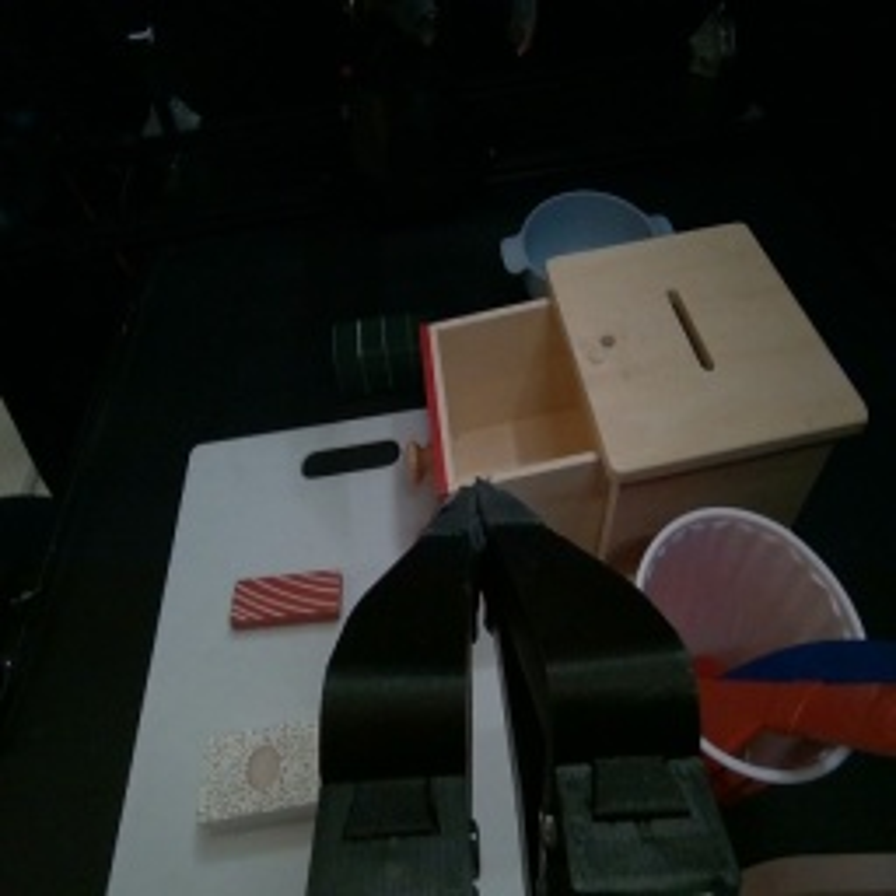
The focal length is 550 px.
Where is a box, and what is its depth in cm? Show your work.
Location: (659, 379)
Endpoints: (435, 459), (825, 346)
Span in pixels = sqrt((825 - 435)**2 + (459 - 346)**2) = 406 px
Physical span ~ 23.7 cm
Distance = focal length * physical span / span in pixels = 550 * 23.7 / 406 = 32.1 cm
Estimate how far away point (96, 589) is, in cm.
40.0
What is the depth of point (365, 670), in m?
0.07
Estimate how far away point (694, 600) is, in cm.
29.6
